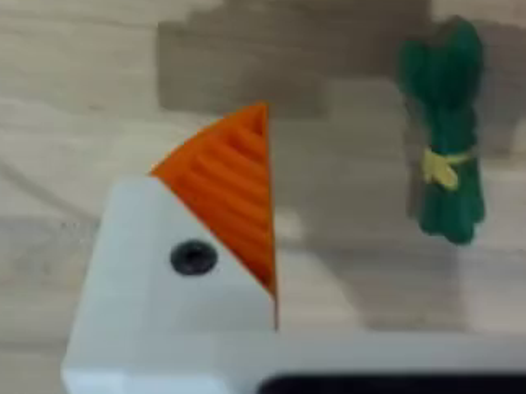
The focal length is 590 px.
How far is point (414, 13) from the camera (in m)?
0.248
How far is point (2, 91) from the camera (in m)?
0.254
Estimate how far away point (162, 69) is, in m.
0.253
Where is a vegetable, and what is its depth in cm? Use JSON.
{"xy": [443, 142], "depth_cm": 24.7}
